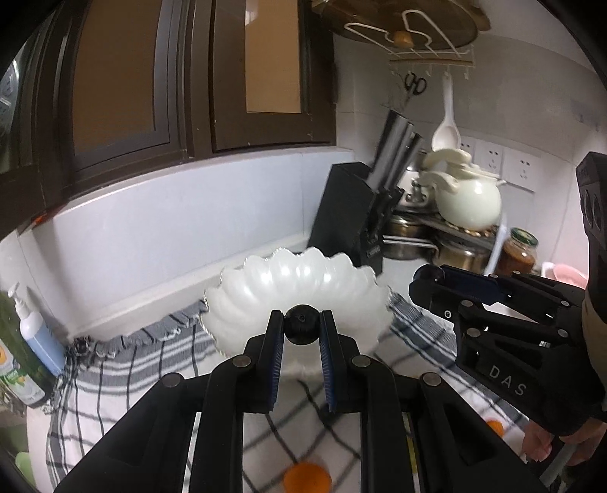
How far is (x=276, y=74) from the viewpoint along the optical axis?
0.425 metres

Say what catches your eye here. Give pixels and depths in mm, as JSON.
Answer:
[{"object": "scalloped white bowl", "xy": [296, 281], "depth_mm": 441}, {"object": "small dark fruit", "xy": [302, 324], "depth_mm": 116}, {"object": "checked cloth", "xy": [125, 363], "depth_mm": 271}]

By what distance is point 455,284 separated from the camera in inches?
5.46

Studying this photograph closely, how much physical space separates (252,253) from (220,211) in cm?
11.9

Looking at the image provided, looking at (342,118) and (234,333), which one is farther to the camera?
(342,118)

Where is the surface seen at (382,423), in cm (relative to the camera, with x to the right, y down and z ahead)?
(2.1, 4.2, 4.6)

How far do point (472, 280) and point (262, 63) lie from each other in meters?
0.564

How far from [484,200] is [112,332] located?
73.5 cm

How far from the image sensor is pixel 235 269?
0.402 meters

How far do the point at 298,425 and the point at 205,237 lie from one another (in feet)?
1.123

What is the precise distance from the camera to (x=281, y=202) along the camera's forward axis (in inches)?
19.20

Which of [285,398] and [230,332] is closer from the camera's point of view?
[285,398]

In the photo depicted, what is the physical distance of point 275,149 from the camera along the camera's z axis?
487 mm

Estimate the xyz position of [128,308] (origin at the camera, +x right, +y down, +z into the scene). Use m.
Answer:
(-0.312, 0.093, 0.330)

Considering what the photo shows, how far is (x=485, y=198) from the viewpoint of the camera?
33.0 cm

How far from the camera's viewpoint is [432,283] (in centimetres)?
13.0

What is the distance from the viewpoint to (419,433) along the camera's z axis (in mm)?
47

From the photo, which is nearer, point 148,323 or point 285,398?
point 285,398
